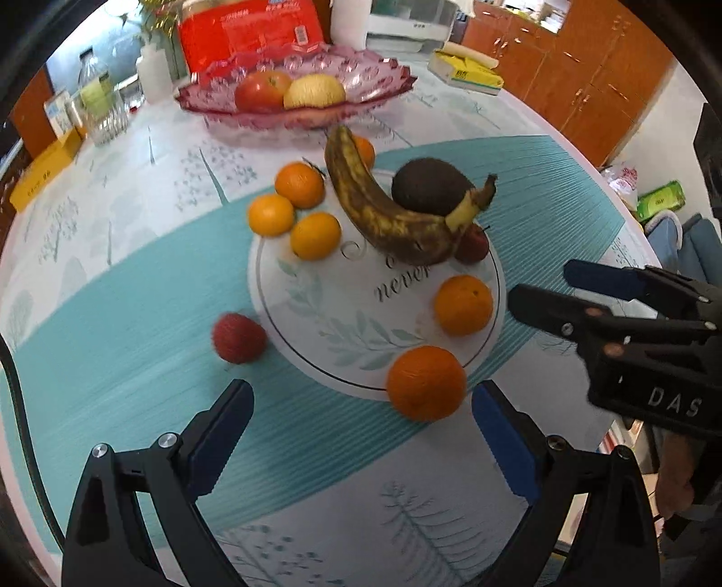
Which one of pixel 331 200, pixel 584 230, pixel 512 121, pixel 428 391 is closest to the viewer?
pixel 428 391

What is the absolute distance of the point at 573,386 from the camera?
0.182 meters

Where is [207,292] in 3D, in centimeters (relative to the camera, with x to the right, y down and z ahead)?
(-10.9, -1.0, 17.9)

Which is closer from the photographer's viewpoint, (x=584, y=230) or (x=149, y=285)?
(x=149, y=285)

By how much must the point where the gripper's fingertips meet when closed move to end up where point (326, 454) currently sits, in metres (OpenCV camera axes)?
(-0.019, 0.053, 0.017)

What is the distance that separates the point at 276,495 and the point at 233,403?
8.5cm

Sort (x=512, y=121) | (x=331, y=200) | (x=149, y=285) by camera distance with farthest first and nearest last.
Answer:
(x=512, y=121) > (x=331, y=200) > (x=149, y=285)

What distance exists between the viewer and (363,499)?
0.139 metres

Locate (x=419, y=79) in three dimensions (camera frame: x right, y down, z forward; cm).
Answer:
(11.5, -43.0, 38.6)

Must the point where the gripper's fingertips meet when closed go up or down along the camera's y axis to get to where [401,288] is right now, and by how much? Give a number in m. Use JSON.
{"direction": "up", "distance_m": 0.047}

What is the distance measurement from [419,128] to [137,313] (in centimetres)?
36.5

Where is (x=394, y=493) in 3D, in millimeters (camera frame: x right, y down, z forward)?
(22, 115, 142)

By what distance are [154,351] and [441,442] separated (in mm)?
206

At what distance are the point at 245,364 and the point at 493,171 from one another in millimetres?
331

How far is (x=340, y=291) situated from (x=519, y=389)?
0.152 meters

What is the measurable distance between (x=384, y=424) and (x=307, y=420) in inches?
1.85

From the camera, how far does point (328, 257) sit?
201 mm

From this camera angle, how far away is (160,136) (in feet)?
0.831

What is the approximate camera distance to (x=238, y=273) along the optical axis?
0.187 meters

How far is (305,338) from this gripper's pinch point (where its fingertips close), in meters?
0.058

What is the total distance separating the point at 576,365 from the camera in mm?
190

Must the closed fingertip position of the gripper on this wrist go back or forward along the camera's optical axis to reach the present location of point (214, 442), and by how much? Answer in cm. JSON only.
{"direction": "back", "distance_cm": 5.5}

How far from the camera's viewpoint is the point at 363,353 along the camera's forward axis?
17.6cm

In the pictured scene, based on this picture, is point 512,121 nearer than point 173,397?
No

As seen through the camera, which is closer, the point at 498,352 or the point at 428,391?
the point at 428,391

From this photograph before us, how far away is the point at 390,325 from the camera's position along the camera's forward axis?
0.185m

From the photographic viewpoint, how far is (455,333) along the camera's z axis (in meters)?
0.173
